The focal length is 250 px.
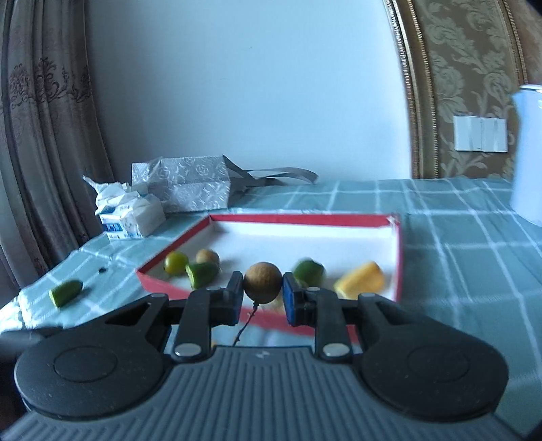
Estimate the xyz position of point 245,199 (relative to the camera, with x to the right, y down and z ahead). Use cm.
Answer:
(-4.0, -3.9, 58.3)

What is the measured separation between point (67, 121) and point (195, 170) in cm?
75.7

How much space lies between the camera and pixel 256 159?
2.663ft

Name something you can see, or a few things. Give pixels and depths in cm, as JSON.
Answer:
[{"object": "red box", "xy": [152, 282], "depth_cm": 29.0}, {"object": "small round brown fruit", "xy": [263, 283], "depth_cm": 12.3}]

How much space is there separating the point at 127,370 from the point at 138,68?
1.117 m

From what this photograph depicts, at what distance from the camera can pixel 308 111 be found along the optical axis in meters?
0.682

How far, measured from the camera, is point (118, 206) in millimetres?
499

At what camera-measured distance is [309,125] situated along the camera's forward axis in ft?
2.291

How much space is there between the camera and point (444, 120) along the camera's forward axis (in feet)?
1.556

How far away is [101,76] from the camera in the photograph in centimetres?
89.7

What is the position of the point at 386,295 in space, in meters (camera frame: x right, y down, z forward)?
(0.126, 0.080, 0.226)

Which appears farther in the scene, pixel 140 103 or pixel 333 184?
pixel 140 103

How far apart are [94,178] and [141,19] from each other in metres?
0.734

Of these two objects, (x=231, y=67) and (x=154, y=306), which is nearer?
(x=154, y=306)

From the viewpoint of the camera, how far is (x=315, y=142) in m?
0.715

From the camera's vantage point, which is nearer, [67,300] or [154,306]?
[154,306]

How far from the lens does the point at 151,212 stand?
1.721ft

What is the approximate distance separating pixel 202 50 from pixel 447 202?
83.3 centimetres
